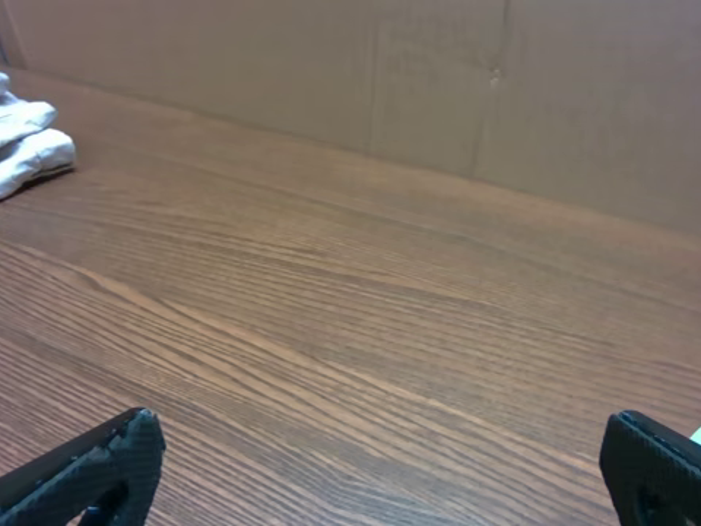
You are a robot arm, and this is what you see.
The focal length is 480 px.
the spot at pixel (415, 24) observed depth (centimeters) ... 55
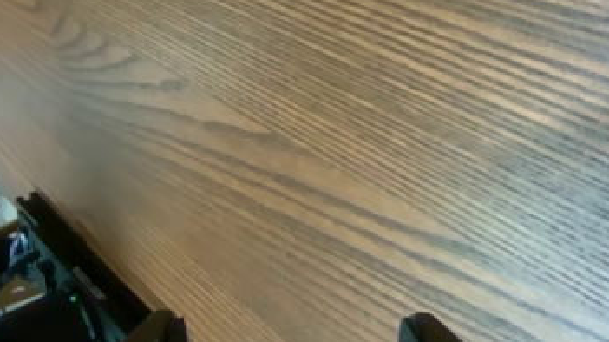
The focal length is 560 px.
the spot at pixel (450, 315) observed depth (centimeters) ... 23
